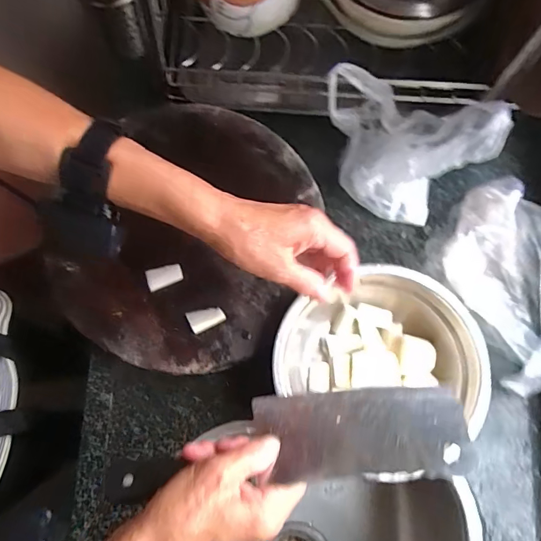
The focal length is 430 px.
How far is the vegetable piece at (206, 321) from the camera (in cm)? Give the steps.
Edges: (189, 326), (223, 311)
Real span ≈ 4.0 cm
Apparent span = sqrt((223 - 189)^2 + (326 - 311)^2) = 37 px
Distance from the camera = focal length * real span / apparent span = 430 * 4.0 / 37 = 46.5 cm
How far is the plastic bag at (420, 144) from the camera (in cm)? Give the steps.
Edges: (331, 123), (513, 123)
Real span ≈ 20.1 cm
Apparent span = 513 - 331 = 182 px
Distance from the camera = focal length * real span / apparent span = 430 * 20.1 / 182 = 47.5 cm
